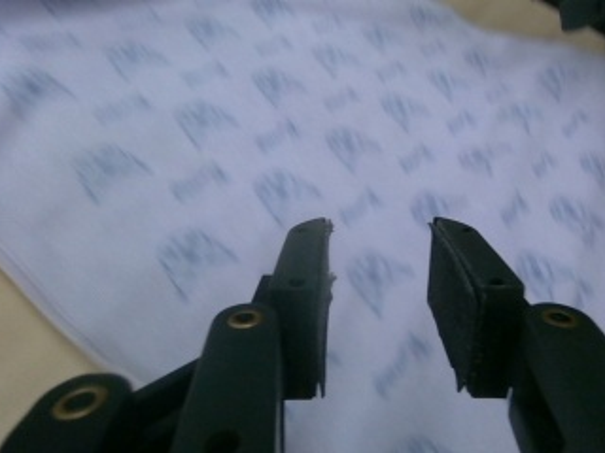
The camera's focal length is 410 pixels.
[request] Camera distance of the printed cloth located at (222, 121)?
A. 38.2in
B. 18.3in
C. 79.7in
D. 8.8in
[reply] D. 8.8in
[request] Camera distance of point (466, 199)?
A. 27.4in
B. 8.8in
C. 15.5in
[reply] B. 8.8in
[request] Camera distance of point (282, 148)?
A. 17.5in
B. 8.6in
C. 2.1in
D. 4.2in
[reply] B. 8.6in
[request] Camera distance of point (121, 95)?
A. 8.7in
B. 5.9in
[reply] A. 8.7in
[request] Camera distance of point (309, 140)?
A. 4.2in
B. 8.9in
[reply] B. 8.9in
